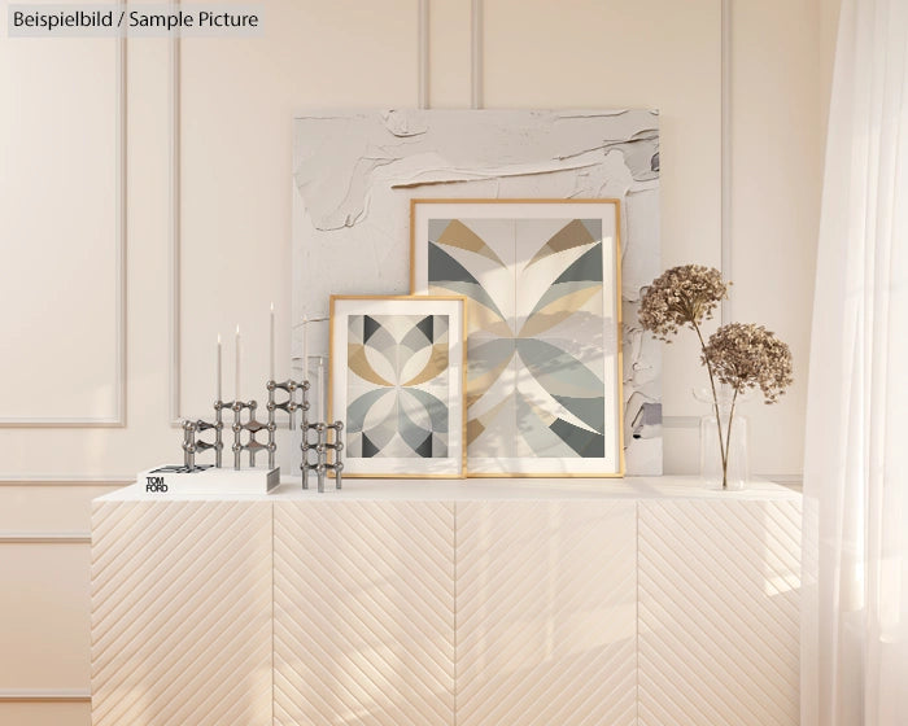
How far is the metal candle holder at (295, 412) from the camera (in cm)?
212.3
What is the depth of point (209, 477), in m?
2.006
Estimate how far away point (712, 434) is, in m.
2.133
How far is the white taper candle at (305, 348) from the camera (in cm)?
215.2
